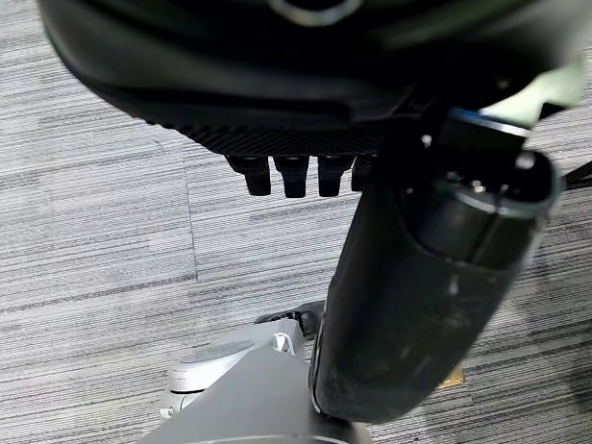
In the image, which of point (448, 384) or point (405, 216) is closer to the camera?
point (405, 216)

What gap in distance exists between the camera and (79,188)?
2.163ft

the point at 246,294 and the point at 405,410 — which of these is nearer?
the point at 405,410

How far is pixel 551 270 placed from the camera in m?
0.562

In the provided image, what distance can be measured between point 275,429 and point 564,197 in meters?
0.782

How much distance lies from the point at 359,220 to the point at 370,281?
1.3 cm

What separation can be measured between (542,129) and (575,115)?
0.094 metres

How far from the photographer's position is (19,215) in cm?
64.9

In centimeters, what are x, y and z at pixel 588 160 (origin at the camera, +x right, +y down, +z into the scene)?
(66.1, -14.0, 62.0)

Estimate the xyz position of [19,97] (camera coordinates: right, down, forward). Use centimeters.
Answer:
(-65.1, -29.3, 73.4)

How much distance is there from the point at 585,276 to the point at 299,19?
2.606 ft

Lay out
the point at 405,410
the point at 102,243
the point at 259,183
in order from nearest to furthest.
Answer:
the point at 405,410
the point at 259,183
the point at 102,243

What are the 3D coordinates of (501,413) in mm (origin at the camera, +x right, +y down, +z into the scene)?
(383, 357, 504)

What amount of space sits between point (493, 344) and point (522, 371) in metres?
0.069

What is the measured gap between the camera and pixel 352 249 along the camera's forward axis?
0.065 metres

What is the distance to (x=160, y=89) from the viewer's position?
2.13 inches

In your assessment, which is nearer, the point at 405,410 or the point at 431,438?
the point at 405,410

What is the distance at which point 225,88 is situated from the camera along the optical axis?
0.052 m

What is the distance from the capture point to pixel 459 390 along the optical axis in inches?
20.48

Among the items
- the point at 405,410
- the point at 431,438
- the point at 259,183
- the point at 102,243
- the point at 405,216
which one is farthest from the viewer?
the point at 102,243

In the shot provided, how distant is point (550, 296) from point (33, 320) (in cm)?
102.9

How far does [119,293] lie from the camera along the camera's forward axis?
597 mm

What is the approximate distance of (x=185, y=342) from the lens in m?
0.566
